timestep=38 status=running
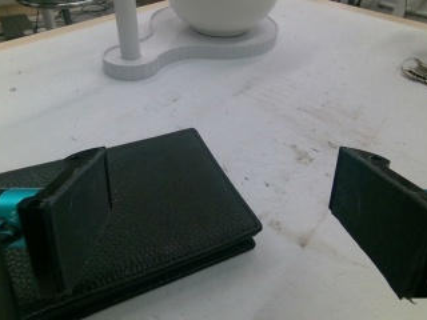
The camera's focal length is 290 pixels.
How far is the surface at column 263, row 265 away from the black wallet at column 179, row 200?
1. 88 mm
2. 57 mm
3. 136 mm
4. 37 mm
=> 2
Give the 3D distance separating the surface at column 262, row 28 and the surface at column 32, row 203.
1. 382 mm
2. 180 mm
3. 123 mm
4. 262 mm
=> 1
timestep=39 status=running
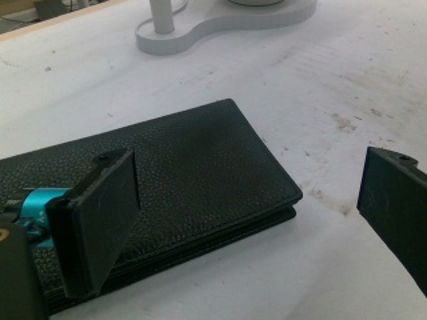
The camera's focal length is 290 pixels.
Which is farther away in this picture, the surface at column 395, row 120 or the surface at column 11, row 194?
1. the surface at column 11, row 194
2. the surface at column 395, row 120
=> 2
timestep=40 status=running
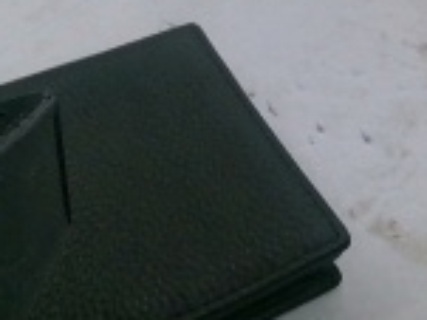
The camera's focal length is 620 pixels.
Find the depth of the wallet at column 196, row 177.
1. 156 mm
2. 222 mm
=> 1
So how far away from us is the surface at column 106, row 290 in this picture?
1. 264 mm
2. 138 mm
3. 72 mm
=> 2
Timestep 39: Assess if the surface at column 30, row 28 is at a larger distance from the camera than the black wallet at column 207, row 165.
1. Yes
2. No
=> 1
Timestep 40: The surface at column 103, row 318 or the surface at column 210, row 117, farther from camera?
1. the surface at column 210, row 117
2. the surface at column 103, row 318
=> 1
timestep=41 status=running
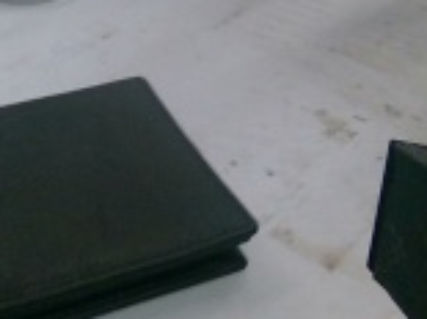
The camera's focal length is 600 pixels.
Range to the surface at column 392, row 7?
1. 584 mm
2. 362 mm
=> 2
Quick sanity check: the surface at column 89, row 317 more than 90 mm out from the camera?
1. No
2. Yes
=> 2
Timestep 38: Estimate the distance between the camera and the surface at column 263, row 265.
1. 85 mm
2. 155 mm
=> 2
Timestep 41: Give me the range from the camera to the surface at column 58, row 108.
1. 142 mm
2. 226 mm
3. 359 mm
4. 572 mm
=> 2
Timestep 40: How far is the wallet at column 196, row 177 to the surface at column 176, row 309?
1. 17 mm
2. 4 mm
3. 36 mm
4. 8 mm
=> 3
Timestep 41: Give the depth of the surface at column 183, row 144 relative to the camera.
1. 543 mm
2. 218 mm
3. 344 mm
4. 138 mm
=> 2
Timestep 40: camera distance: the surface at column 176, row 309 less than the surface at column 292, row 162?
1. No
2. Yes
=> 2
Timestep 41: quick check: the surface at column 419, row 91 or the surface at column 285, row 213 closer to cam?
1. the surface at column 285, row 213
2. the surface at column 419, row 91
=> 1
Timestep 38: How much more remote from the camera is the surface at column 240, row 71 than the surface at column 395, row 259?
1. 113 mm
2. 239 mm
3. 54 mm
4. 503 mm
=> 2
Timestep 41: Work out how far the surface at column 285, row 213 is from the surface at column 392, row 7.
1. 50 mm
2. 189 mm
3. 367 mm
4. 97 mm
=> 2
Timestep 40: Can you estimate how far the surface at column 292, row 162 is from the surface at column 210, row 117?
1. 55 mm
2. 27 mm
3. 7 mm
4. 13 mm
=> 2
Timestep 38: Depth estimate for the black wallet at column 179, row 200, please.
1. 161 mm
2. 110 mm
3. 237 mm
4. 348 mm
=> 1
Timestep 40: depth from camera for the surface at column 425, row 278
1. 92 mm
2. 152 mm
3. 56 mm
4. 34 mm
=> 2
